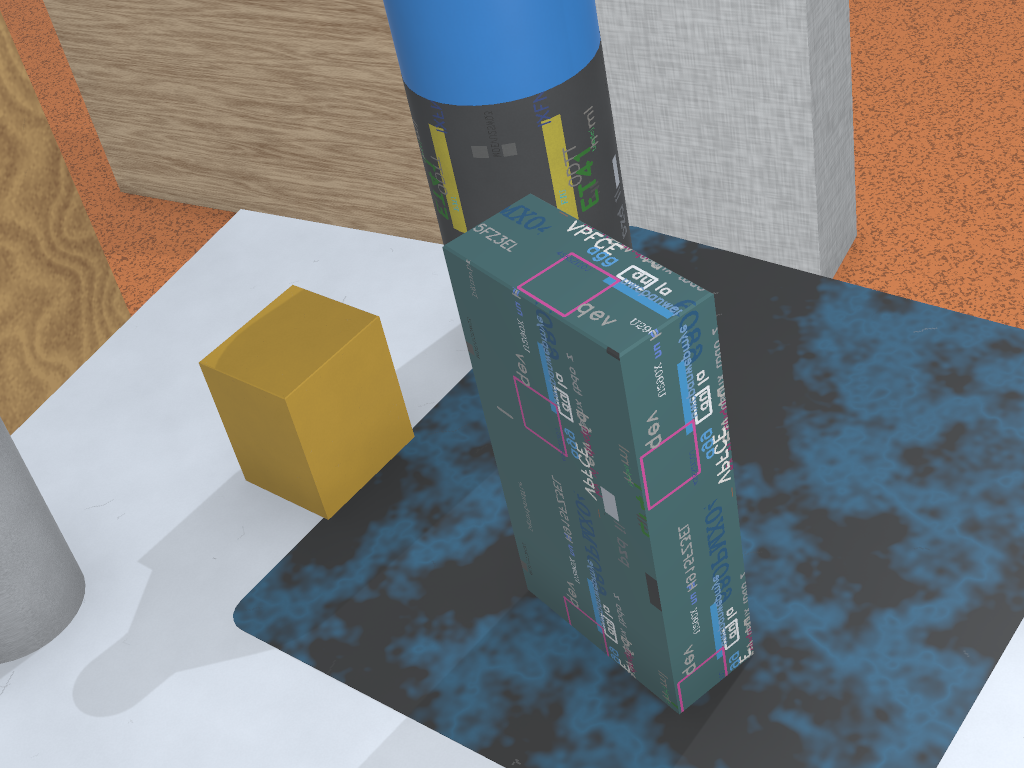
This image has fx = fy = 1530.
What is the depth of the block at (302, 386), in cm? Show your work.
Actual size ≈ 9.0 cm
Endpoints: (248, 321), (374, 473)
Size in the image = √((374 − 248)² + (473 − 321)²) = 197 px
Depth = focal length × actual size / size in the image = 1530 × 9.0 / 197 = 69.9 cm
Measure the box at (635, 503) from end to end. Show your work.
Actual size ≈ 19.3 cm
Endpoints: (563, 212), (687, 707)
Size in the image = √((687 − 563)² + (707 − 212)²) = 510 px
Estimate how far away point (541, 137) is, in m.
0.643
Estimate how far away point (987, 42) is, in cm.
258.7
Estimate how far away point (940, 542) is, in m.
0.614
